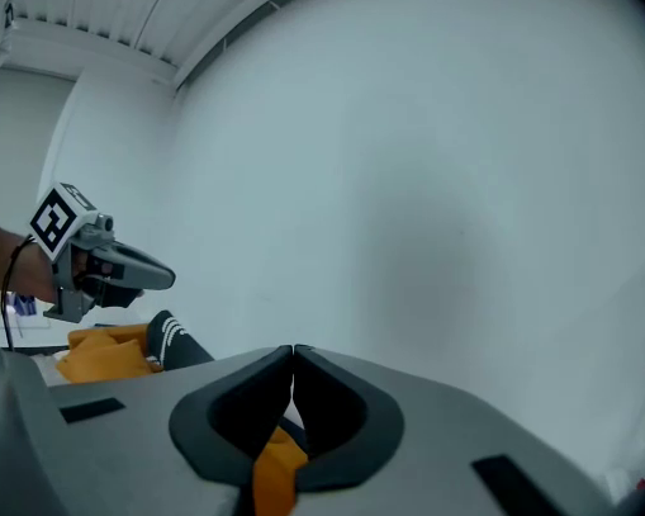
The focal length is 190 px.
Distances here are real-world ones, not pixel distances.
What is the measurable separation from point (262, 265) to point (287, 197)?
233mm

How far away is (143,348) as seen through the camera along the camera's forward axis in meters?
0.905

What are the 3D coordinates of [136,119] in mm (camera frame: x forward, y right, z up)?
(1052, -1763, 1352)

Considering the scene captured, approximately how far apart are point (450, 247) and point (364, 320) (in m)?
0.240

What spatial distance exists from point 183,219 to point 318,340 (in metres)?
1.025

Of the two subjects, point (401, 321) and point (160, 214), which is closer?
point (401, 321)

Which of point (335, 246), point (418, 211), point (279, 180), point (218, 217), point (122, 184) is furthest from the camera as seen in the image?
point (122, 184)

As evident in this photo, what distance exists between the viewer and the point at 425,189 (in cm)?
38.3

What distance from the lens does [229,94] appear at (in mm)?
821

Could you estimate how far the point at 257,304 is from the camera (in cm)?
60.0

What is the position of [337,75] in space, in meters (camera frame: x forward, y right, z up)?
(0.488, 0.073, 0.603)

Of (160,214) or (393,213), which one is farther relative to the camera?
(160,214)

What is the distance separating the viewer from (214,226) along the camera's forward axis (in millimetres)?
755

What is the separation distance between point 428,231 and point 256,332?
1.903 ft

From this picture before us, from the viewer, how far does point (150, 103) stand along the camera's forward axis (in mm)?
1117

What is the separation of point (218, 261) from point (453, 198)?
0.804m

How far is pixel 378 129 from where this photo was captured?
0.431 meters

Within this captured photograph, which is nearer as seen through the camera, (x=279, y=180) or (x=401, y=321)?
(x=401, y=321)

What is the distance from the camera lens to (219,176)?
2.522 feet

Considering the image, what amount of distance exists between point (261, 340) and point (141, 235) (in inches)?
67.39

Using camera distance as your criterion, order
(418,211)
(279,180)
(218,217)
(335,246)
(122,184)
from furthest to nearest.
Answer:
(122,184)
(218,217)
(279,180)
(335,246)
(418,211)

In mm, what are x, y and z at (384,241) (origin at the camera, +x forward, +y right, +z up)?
(423, 139, 36)

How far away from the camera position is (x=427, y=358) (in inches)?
14.36
